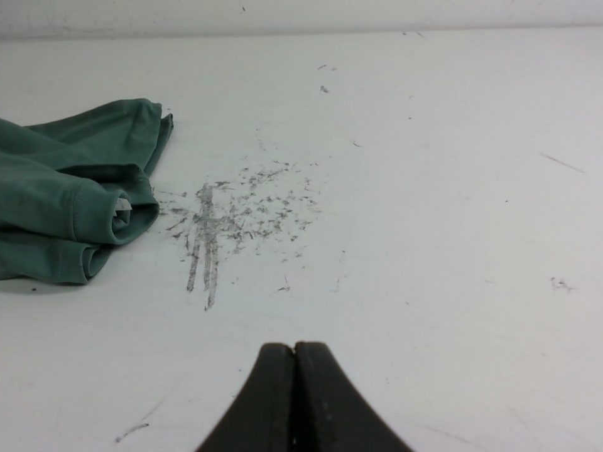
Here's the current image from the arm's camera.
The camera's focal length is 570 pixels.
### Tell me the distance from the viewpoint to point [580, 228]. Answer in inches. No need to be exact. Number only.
15

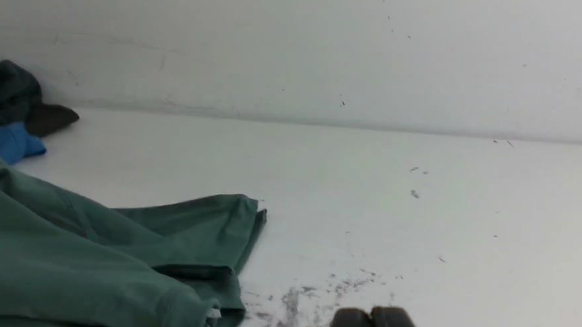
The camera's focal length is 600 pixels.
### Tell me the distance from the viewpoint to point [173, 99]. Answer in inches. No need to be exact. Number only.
37

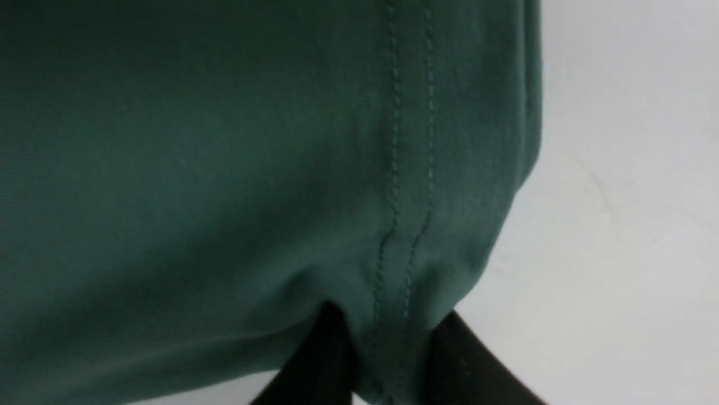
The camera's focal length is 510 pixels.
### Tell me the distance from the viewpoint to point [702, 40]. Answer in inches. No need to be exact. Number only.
3

